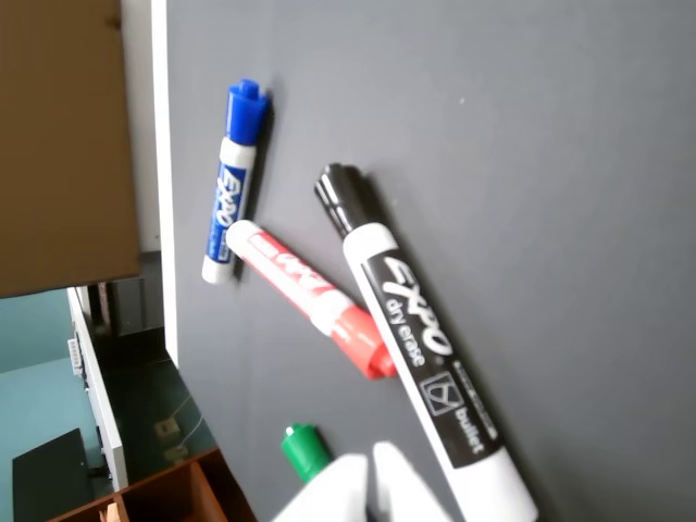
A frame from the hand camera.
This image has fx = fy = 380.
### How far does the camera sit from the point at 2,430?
89.5 inches.

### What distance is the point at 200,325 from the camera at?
13.2 inches.

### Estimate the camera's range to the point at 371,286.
4.5 inches.

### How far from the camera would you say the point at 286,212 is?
7.2 inches.

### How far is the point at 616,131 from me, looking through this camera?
2.9 inches.

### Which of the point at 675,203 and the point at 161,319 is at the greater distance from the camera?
The point at 161,319.

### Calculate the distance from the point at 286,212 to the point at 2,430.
123.6 inches.

